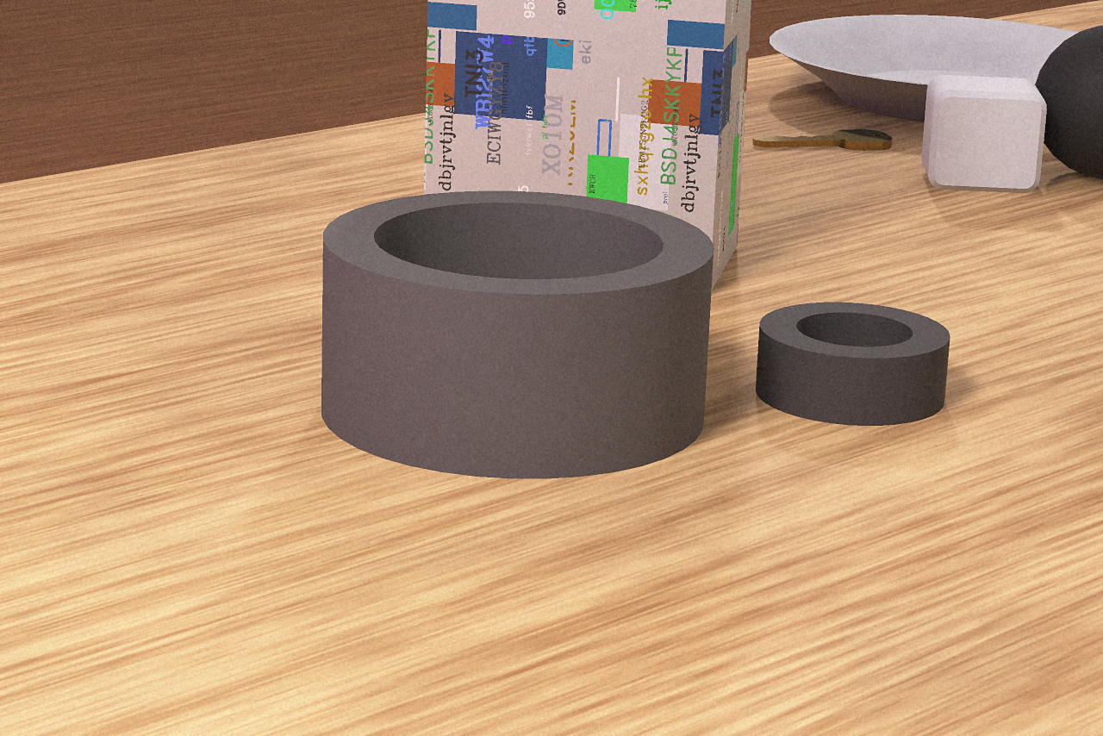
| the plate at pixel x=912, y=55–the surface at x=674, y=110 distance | 14.9 in |
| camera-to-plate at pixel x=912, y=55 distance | 45.8 in |
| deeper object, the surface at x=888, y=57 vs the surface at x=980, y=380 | the surface at x=888, y=57 |
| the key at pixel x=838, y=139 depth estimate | 40.5 in |
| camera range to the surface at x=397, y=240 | 28.3 in |
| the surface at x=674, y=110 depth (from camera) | 31.9 in |
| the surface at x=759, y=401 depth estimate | 28.8 in |
